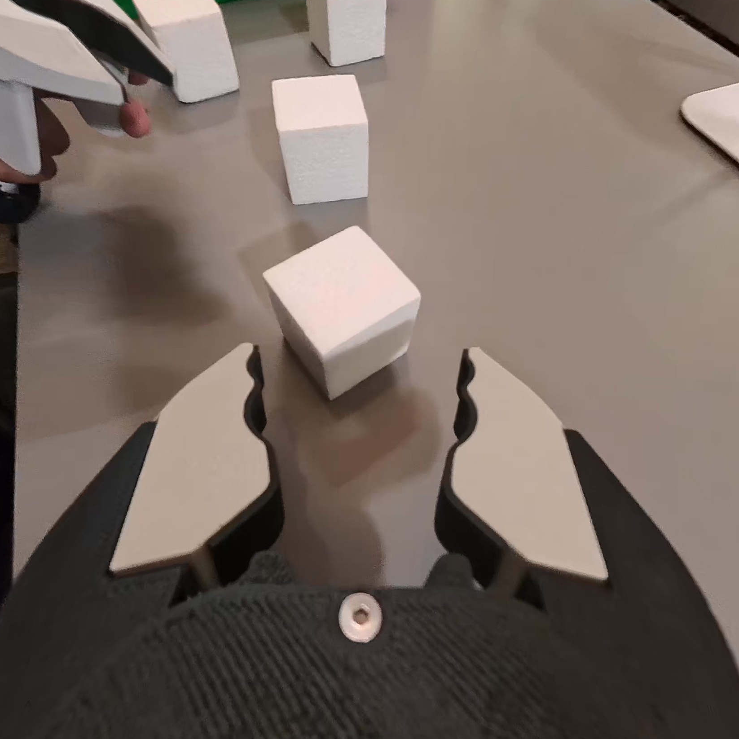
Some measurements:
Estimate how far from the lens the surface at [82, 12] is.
14.0 centimeters.
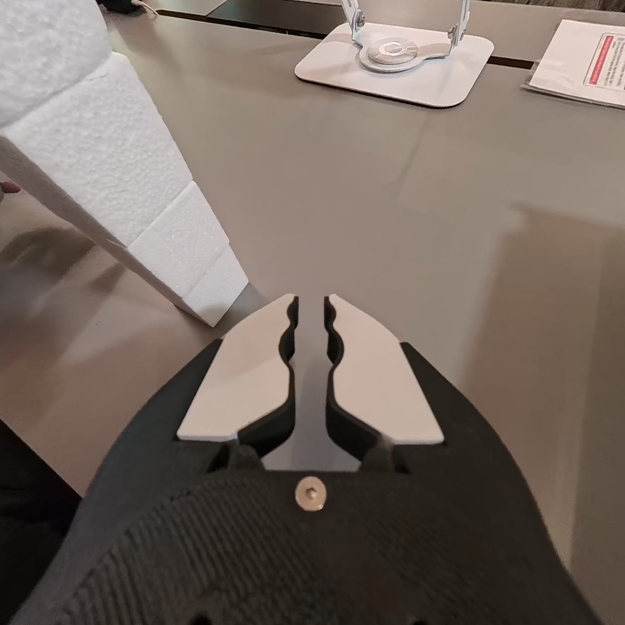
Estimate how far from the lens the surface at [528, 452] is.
15.4 centimeters.
